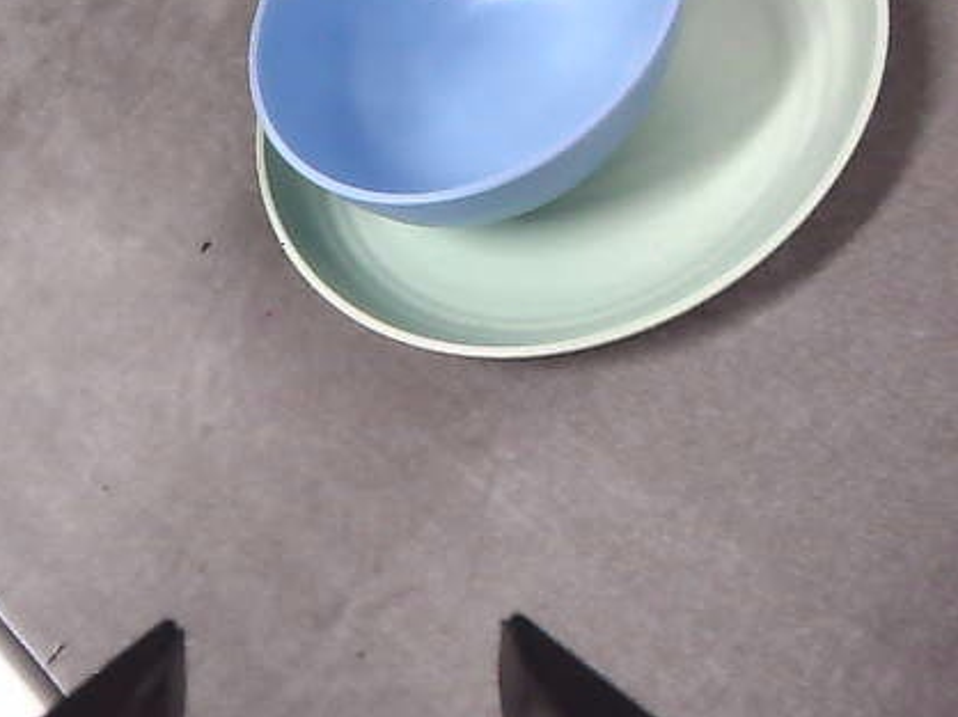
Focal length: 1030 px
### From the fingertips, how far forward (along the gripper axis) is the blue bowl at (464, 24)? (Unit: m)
0.282 m.

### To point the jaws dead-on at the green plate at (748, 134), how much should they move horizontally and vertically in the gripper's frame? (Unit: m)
It's 0.124 m right and 0.035 m up in the gripper's frame.

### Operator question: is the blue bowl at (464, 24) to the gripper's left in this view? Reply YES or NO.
NO

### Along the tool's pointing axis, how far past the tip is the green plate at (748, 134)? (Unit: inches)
About 8.6 in along the axis.

